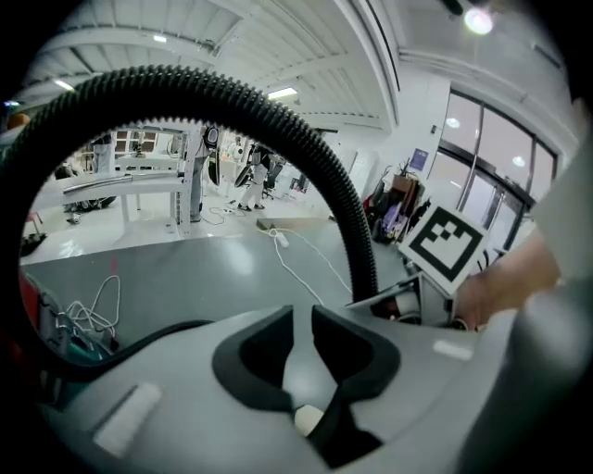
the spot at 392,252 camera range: 88.9 inches
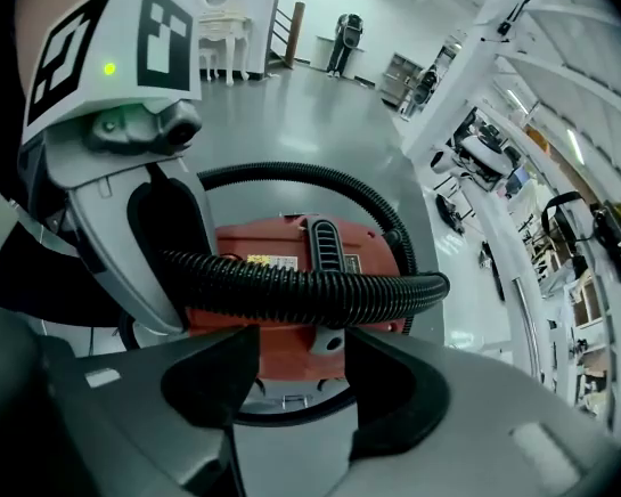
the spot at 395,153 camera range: 53.4 inches
